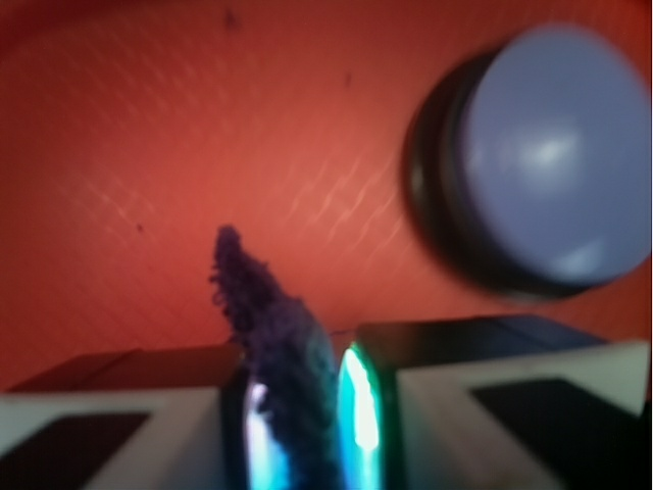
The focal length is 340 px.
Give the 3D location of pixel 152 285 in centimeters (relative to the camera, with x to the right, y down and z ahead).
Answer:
(-5.9, 1.3, 12.5)

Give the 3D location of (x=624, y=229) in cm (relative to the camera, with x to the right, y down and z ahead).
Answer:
(9.1, -0.6, 8.9)

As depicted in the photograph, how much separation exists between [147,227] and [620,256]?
155mm

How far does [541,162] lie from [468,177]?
2.0cm

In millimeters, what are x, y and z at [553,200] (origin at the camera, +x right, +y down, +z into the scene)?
(67, -14, 89)

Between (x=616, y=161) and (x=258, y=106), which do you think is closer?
(x=616, y=161)

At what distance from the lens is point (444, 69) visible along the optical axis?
124 mm

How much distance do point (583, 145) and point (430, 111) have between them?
1.82 inches

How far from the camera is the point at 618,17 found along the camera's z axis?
0.12 m

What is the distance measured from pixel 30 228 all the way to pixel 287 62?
0.12 meters

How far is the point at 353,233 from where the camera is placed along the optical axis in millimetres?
125

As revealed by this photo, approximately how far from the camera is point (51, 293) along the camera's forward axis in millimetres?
125

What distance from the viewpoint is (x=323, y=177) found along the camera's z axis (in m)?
0.12

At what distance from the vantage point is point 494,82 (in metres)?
0.09

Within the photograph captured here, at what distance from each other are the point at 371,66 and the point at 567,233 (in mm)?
88

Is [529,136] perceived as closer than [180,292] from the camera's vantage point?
Yes

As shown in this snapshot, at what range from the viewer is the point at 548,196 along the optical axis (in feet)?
0.29

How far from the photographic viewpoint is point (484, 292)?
0.408 feet

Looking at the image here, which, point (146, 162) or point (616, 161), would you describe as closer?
point (616, 161)

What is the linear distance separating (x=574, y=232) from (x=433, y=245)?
0.145 feet

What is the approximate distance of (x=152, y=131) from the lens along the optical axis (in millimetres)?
125
